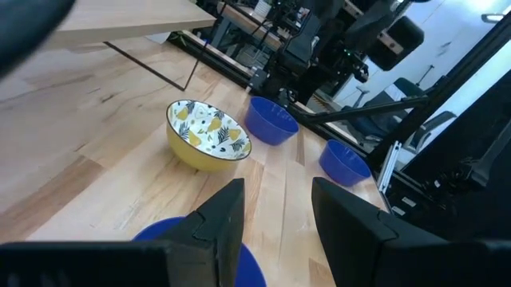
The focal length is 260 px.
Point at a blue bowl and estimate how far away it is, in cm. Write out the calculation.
Pixel: (263, 127)
Opposite edges: (248, 108), (290, 136)
Span in pixels = sqrt((290 - 248)^2 + (136 - 108)^2) = 50 px
Real span ≈ 10.0 cm
Depth = focal length * real span / span in pixels = 260 * 10.0 / 50 = 52.0 cm
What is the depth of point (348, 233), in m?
0.07
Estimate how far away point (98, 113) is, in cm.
33.4
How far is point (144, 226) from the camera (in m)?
0.25
